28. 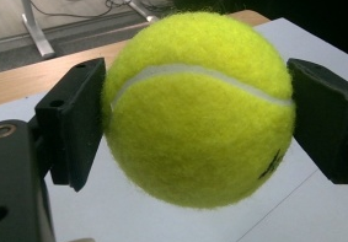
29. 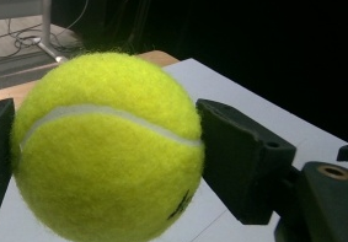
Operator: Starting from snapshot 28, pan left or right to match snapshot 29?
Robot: right
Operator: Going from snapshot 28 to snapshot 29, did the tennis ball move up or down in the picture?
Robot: down
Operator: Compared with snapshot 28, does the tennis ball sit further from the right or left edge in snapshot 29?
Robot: right
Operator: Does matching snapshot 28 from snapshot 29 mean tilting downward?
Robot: yes
